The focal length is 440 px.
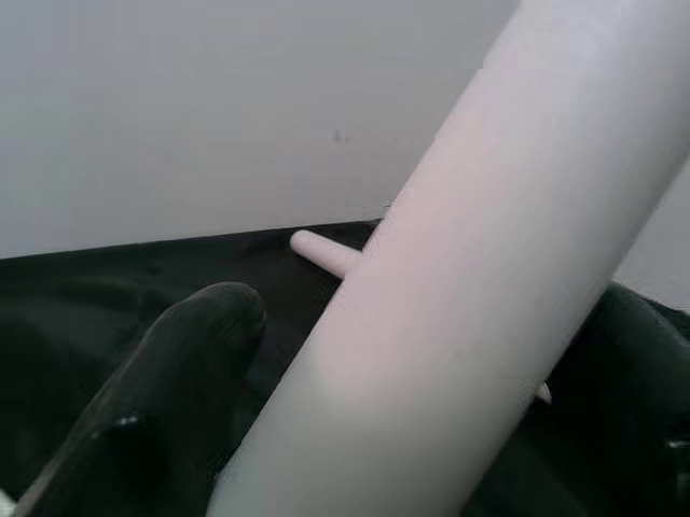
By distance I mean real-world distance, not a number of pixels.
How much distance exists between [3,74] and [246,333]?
447 millimetres

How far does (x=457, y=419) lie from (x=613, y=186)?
1.56 inches

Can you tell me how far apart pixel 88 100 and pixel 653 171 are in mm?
462

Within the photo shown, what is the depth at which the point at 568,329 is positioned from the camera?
0.208ft

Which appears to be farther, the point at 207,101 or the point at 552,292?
the point at 207,101

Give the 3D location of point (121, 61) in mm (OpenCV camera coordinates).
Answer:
(-209, -177, 400)

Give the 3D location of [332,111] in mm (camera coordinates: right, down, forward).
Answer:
(-15, -150, 461)

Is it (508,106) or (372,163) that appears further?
(372,163)

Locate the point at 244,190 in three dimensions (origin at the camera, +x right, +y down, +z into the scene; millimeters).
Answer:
(-109, -67, 463)

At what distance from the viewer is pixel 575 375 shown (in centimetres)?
7.3

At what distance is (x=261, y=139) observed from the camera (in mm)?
453

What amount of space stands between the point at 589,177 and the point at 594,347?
0.092 feet

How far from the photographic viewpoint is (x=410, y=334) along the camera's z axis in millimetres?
62

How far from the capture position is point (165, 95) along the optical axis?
0.42m

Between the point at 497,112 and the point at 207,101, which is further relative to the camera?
the point at 207,101

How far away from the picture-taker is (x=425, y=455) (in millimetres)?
62

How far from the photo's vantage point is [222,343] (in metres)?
0.07

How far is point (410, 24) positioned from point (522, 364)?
1.504ft

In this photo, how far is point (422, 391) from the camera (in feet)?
0.20

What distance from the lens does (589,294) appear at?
0.06 m
